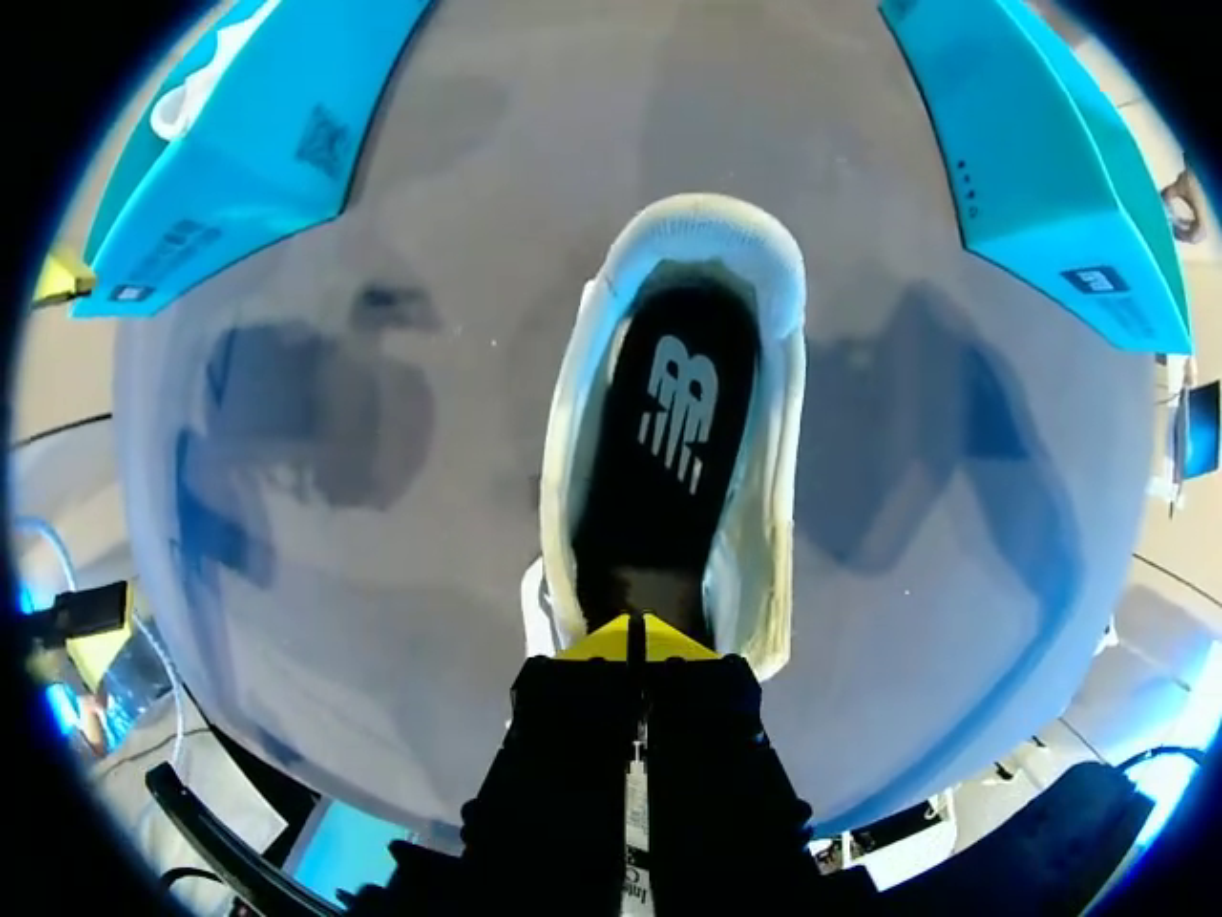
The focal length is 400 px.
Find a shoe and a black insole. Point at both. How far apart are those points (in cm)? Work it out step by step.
Shoe: at (676, 400), depth ≈ 15.3 cm
Black insole: at (690, 354), depth ≈ 14.5 cm
Difference in the image plane ≈ 1.7 cm
Depth difference = 15.3 − 14.5 = 0.8 cm
Total distance = √(difference in the image plane² + depth difference²) = √(1.7² + 0.8²) = 1.9 cm
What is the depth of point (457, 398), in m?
0.190
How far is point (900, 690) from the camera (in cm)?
24.6
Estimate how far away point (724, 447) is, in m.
0.154
